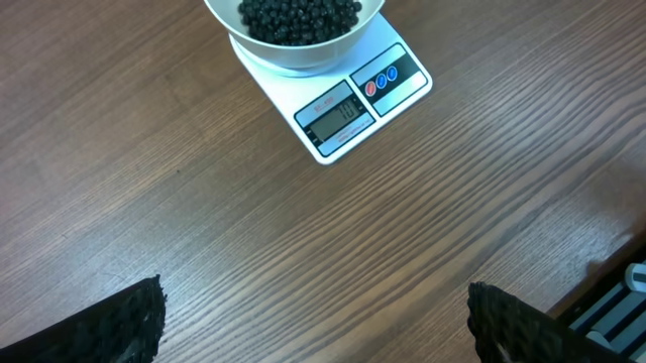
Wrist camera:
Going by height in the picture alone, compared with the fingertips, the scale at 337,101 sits higher.
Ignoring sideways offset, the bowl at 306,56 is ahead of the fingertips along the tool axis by 8.7in.
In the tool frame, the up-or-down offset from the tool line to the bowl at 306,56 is 1.8in up.
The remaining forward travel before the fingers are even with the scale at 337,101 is 10.5in.
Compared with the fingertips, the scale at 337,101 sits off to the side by 0.5in to the right.
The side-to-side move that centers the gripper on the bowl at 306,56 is 0.6in to the left.
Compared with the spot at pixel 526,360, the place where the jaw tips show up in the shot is higher.
